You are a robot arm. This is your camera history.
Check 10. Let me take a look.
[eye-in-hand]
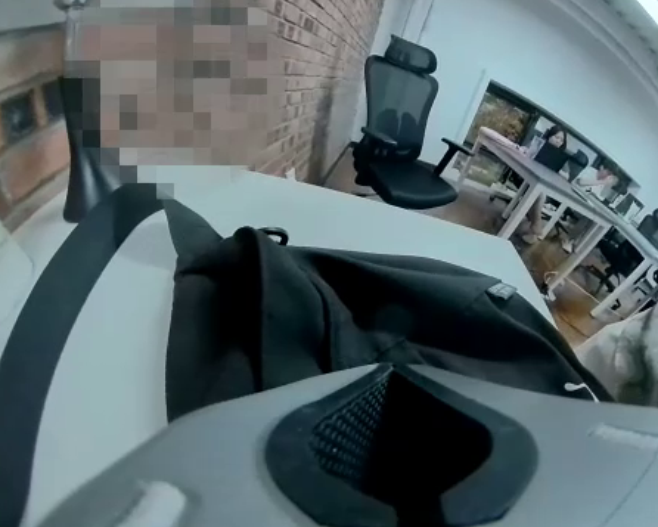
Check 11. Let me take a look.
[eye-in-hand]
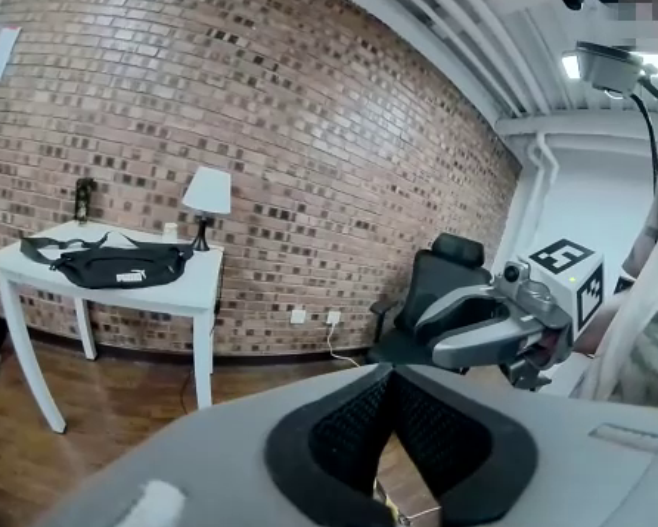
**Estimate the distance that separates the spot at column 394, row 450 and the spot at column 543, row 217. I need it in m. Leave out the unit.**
2.37

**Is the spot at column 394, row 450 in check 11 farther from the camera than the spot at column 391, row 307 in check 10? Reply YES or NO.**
YES

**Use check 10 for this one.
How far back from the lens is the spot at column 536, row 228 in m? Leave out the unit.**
1.58

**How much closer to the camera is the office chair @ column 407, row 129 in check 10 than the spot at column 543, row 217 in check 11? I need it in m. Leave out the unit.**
0.37

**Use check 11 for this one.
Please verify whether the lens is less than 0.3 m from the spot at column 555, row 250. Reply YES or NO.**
YES

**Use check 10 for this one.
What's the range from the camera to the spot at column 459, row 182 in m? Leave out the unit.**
1.94

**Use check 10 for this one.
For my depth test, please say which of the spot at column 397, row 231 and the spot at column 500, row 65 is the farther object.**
spot at column 500, row 65

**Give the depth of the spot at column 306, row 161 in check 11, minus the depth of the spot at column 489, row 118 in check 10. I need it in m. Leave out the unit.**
-0.79

